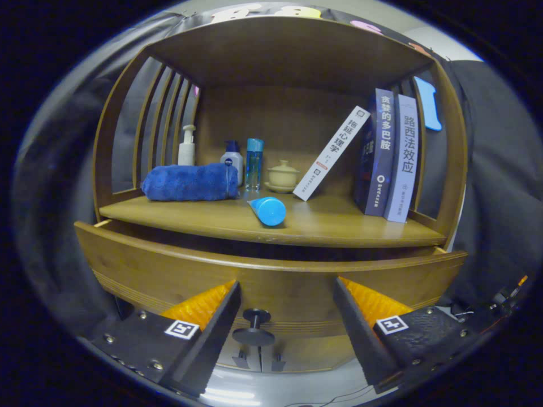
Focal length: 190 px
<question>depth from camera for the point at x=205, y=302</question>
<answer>10.1 centimetres</answer>
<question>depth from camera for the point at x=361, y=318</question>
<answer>7.4 centimetres</answer>
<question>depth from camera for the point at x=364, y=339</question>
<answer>5.8 centimetres</answer>
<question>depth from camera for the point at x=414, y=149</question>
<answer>22.6 centimetres</answer>
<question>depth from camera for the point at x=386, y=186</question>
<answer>27.5 centimetres</answer>
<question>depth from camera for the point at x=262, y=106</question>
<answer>54.3 centimetres</answer>
